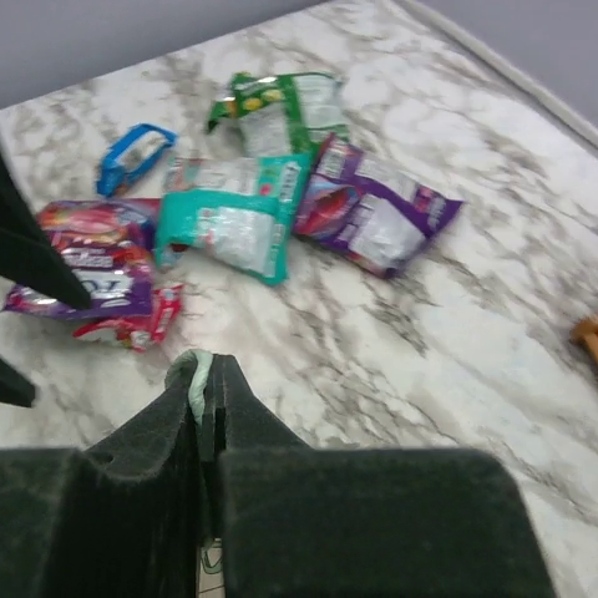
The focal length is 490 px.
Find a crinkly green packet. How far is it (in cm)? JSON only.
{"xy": [284, 115], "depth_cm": 50.8}
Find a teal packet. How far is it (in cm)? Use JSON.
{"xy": [228, 208], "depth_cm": 47.2}
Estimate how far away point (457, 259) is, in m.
0.488
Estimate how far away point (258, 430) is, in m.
0.086
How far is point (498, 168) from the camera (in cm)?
55.1
